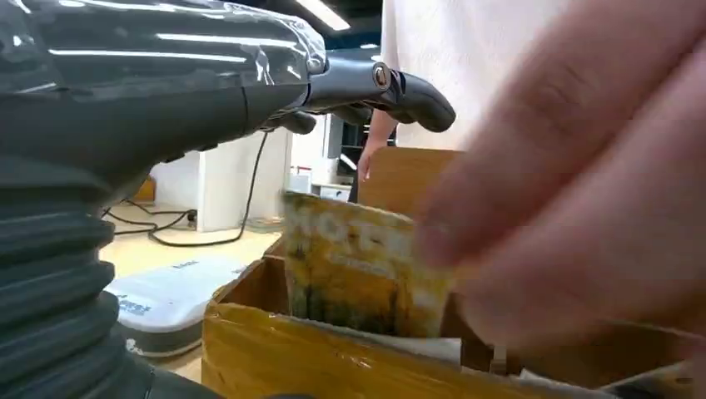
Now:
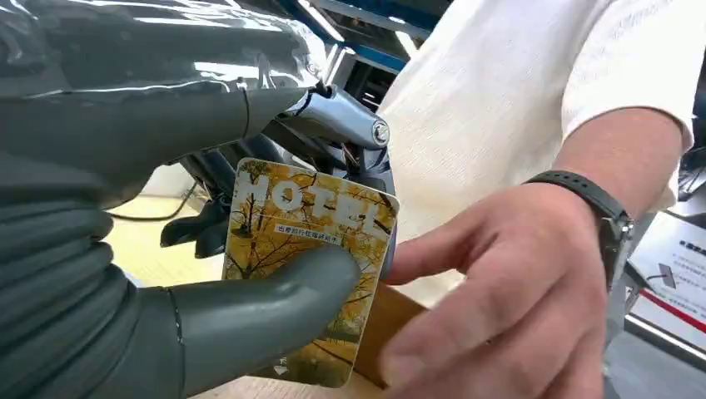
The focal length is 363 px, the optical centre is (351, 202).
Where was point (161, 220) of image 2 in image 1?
[229, 245]
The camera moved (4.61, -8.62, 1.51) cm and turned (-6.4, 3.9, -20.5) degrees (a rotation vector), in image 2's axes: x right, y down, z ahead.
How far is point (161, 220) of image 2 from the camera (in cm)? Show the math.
Same point in image 1: (229, 245)
Lens distortion: small
Corrected for the turn = (229, 245) rotated by (6.4, -3.9, 20.5) degrees = (201, 155)
Parallax in y = 155 - 220 = -65 px
Pixels from centre = 155 - 202 = -47 px
Depth = (focal length · move down - pixels from centre · move ahead) / parallax = (363 · (-8.62) - (-47) · 1.51) / (-65) = (-3129.06 - (-70.97)) / (-65) = -3058.09 / (-65) = 47.0 cm
